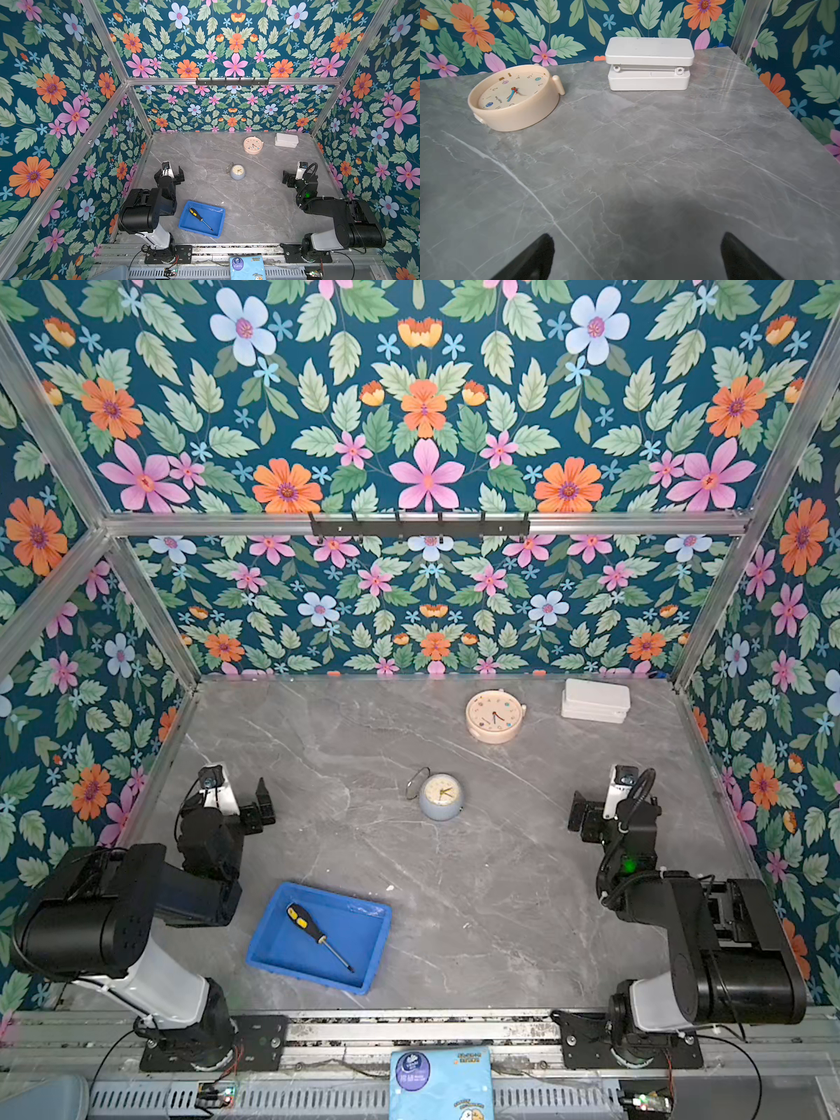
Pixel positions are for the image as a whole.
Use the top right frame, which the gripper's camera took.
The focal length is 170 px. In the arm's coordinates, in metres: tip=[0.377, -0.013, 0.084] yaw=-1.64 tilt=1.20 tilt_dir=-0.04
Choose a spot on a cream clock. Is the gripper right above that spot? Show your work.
Cream clock: pixel (514, 101)
Spot straight below the gripper: (639, 264)
Error right in the image ≈ -0.182 m
Error up in the image ≈ 0.191 m
Image right, in the arm's axes = (cos(yaw), sin(yaw)) = (cos(-1.64), sin(-1.64)) = (-0.069, -0.998)
Image up, in the arm's axes = (-sin(yaw), cos(yaw)) = (0.998, -0.069)
Move = error right * image right + error up * image up = -0.182 * (-0.069, -0.998) + 0.191 * (0.998, -0.069) = (0.203, 0.168) m
Target = tip + move = (0.377, -0.013) + (0.203, 0.168) = (0.580, 0.155) m
Distance to move = sqrt(0.203^2 + 0.168^2) = 0.264 m
Lined up (within 0.02 m)? 0.264 >= 0.02, so no
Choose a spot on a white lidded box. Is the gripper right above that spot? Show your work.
White lidded box: pixel (649, 65)
Spot straight below the gripper: (639, 264)
Error right in the image ≈ 0.026 m
Error up in the image ≈ 0.235 m
Image right, in the arm's axes = (cos(yaw), sin(yaw)) = (cos(-1.64), sin(-1.64)) = (-0.069, -0.998)
Image up, in the arm's axes = (-sin(yaw), cos(yaw)) = (0.998, -0.069)
Move = error right * image right + error up * image up = 0.026 * (-0.069, -0.998) + 0.235 * (0.998, -0.069) = (0.233, -0.042) m
Target = tip + move = (0.377, -0.013) + (0.233, -0.042) = (0.610, -0.055) m
Distance to move = sqrt(0.233^2 + (-0.042)^2) = 0.237 m
Lined up (within 0.02 m)? 0.237 >= 0.02, so no
